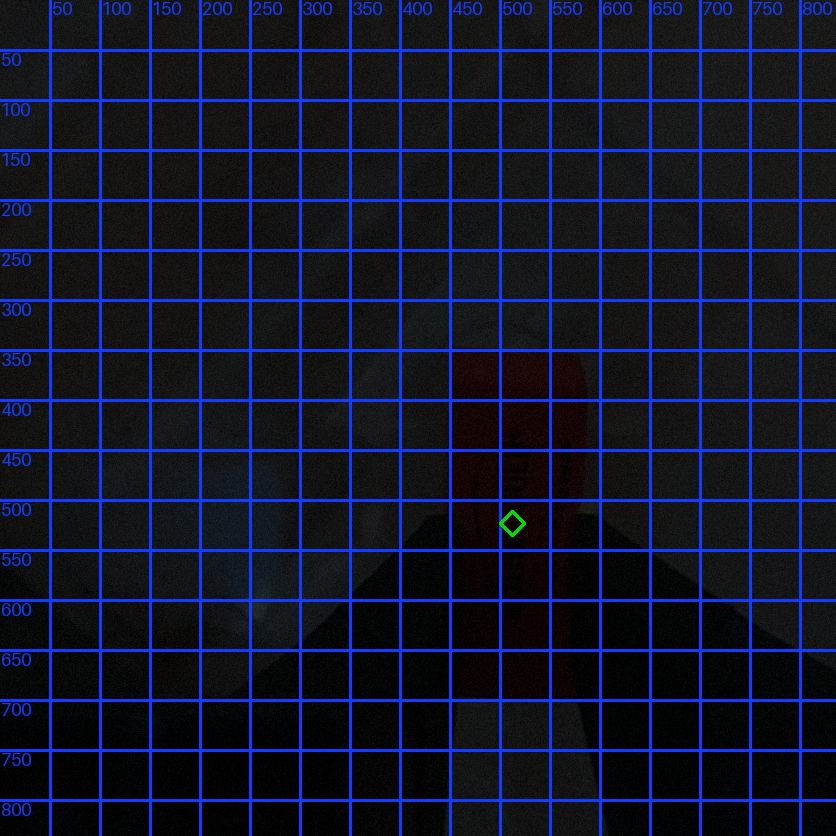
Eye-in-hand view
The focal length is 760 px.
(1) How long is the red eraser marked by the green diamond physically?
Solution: 4.5cm
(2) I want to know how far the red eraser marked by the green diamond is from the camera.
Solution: 9.7cm
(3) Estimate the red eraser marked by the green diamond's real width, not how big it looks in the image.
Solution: 1.6cm
